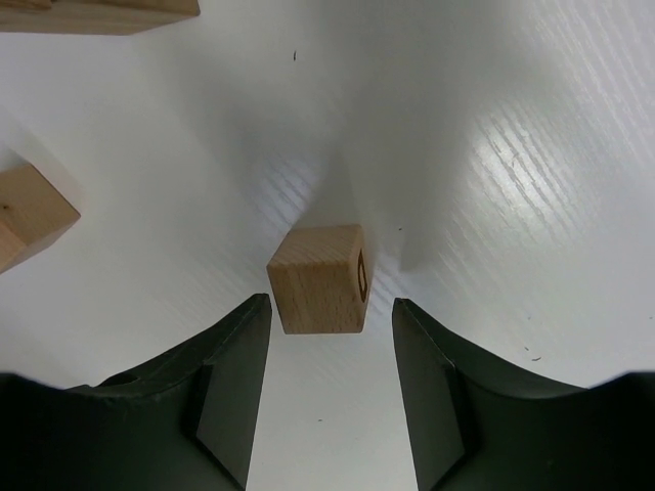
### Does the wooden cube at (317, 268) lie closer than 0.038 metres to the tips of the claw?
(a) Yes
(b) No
a

